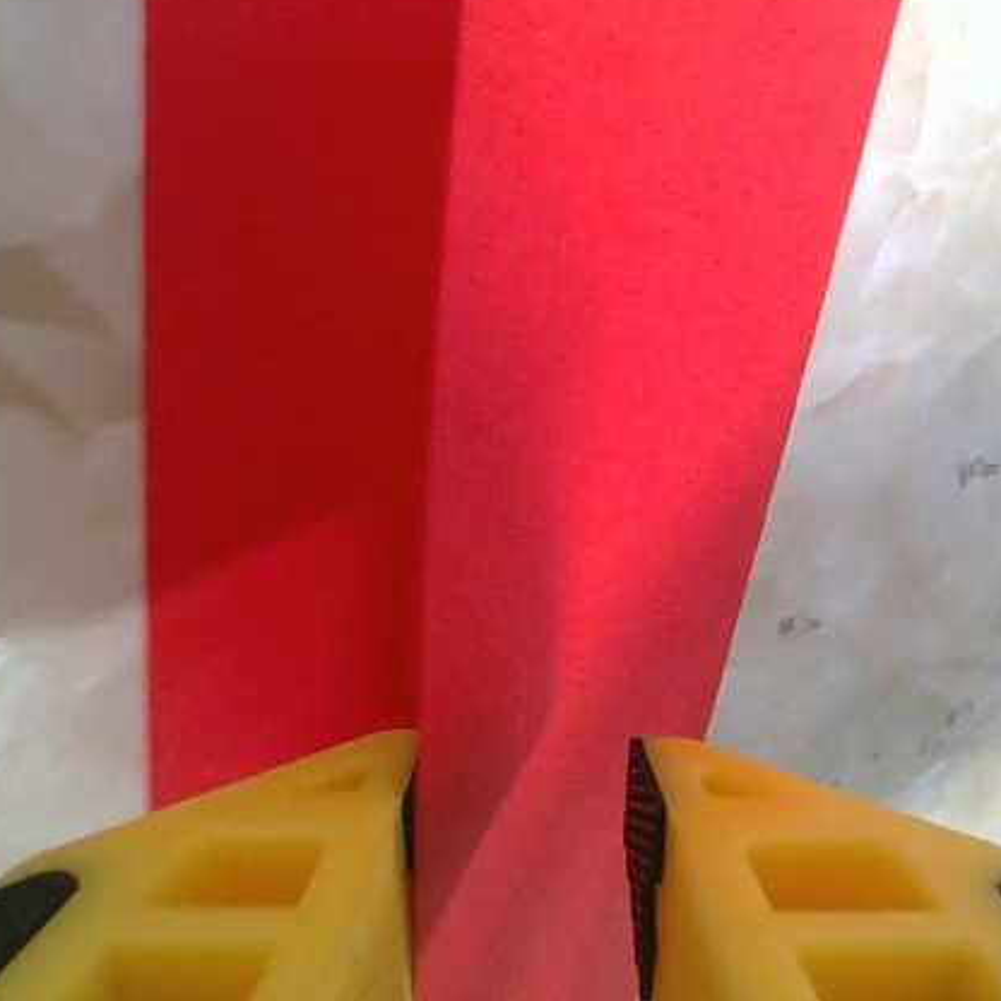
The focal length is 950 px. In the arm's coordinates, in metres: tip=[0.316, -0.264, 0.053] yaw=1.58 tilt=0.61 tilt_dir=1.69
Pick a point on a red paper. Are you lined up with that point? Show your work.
Red paper: at (672, 58)
Where the gripper would land if lowered vertically: (378, 612)
Gap right in the picture ≈ 0.041 m
Gap up in the picture ≈ 0.066 m
Picture right, in the arm's axes = (cos(yaw), sin(yaw)) = (cos(1.58), sin(1.58)) = (-0.009, 1.000)
Picture up, in the arm's axes = (-sin(yaw), cos(yaw)) = (-1.000, -0.009)
Move = gap right × picture right + gap up × picture up = 0.041 × (-0.009, 1.000) + 0.066 × (-1.000, -0.009) = (-0.066, 0.040) m
New position = tip + move = (0.316, -0.264) + (-0.066, 0.040) = (0.250, -0.224) m
Length of the move = √((-0.066)² + 0.040²) = 0.077 m
Lined up (within 0.02 m)? 0.077 ≥ 0.02, so no
